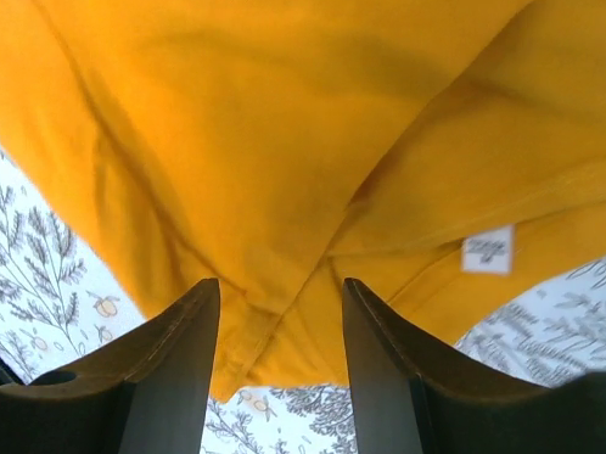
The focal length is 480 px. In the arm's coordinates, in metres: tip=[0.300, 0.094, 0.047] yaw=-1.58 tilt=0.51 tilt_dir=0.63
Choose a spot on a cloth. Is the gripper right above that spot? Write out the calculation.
Cloth: at (279, 113)
Where the gripper would land: (303, 250)
Error right in the image ≈ -0.007 m
Error up in the image ≈ 0.049 m
Image right, in the arm's axes = (cos(yaw), sin(yaw)) = (cos(-1.58), sin(-1.58)) = (-0.009, -1.000)
Image up, in the arm's axes = (-sin(yaw), cos(yaw)) = (1.000, -0.009)
Move = error right × image right + error up × image up = -0.007 × (-0.009, -1.000) + 0.049 × (1.000, -0.009) = (0.049, 0.007) m
Goal = tip + move = (0.300, 0.094) + (0.049, 0.007) = (0.349, 0.101) m
Length of the move = √(0.049² + 0.007²) = 0.049 m
Lined up (within 0.02 m)? 0.049 ≥ 0.02, so no
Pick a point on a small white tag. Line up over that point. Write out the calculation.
Small white tag: at (487, 252)
Where the gripper would land: (303, 250)
Error right in the image ≈ 0.060 m
Error up in the image ≈ 0.011 m
Image right, in the arm's axes = (cos(yaw), sin(yaw)) = (cos(-1.58), sin(-1.58)) = (-0.009, -1.000)
Image up, in the arm's axes = (-sin(yaw), cos(yaw)) = (1.000, -0.009)
Move = error right × image right + error up × image up = 0.060 × (-0.009, -1.000) + 0.011 × (1.000, -0.009) = (0.010, -0.060) m
Goal = tip + move = (0.300, 0.094) + (0.010, -0.060) = (0.310, 0.034) m
Length of the move = √(0.010² + (-0.060)²) = 0.061 m
Lined up already (within 0.02 m)? 0.061 ≥ 0.02, so no
